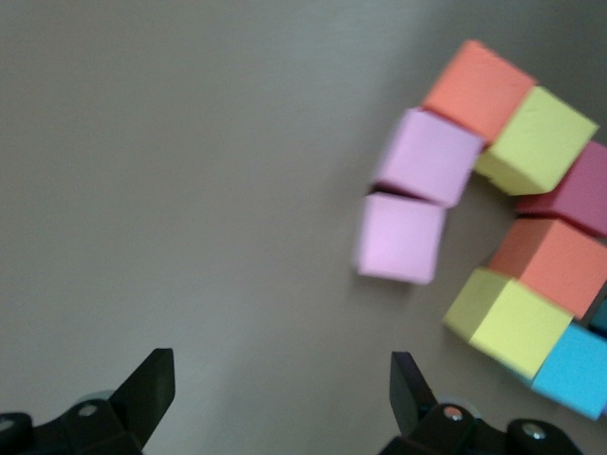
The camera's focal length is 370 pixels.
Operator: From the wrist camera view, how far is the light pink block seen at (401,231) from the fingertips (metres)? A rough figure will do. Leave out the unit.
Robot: 0.17
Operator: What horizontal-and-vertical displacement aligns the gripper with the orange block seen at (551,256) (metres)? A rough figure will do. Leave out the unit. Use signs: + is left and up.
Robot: -0.20, 0.03
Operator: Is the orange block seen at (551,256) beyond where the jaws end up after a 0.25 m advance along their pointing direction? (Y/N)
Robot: N
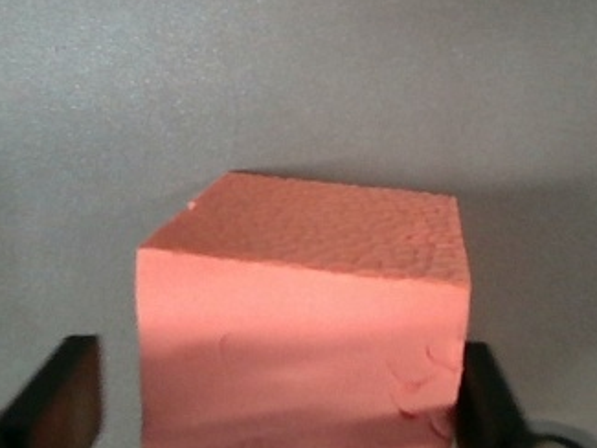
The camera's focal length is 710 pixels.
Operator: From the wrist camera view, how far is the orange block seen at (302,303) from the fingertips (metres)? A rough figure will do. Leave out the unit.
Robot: 0.05
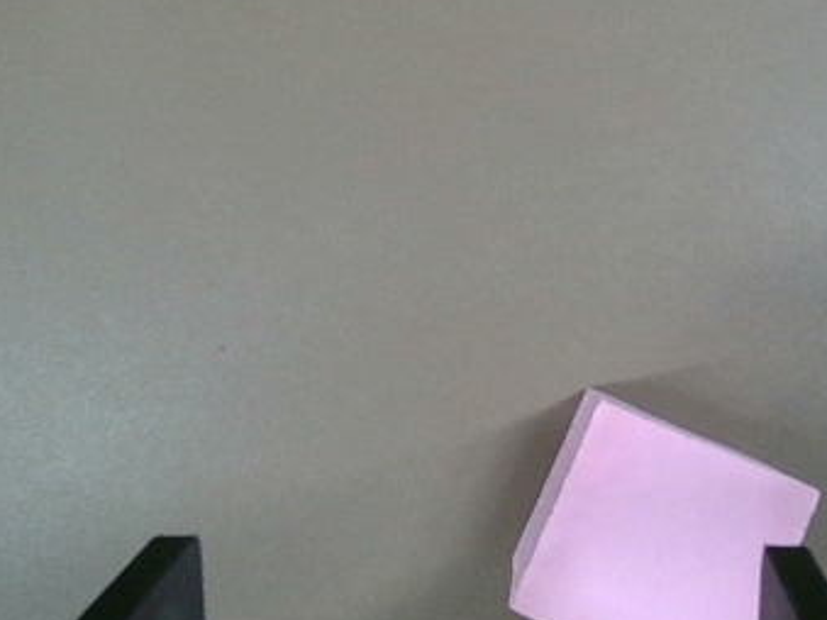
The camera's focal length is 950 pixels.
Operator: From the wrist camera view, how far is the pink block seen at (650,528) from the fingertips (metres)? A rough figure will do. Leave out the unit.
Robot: 0.09
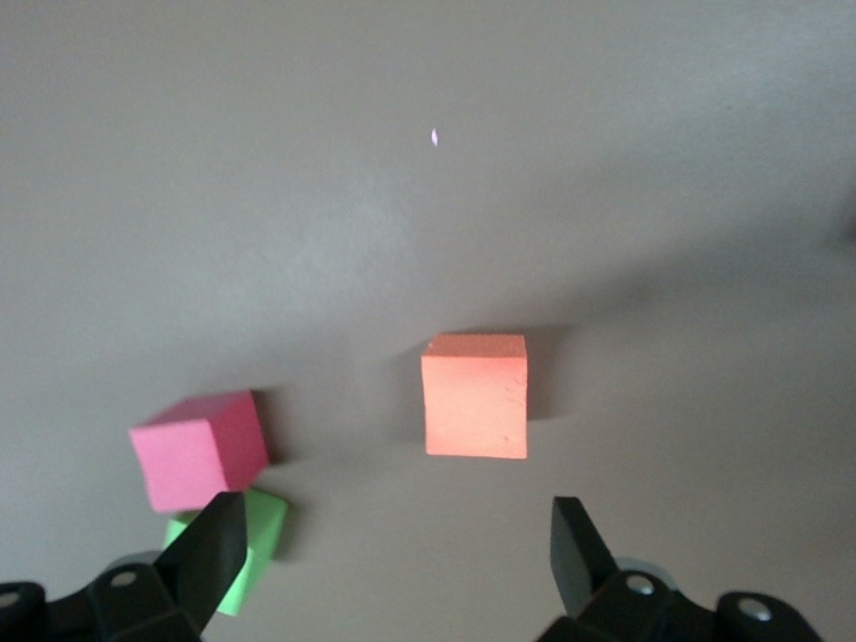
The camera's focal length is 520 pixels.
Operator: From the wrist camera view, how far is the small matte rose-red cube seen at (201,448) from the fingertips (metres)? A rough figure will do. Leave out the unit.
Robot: 0.22
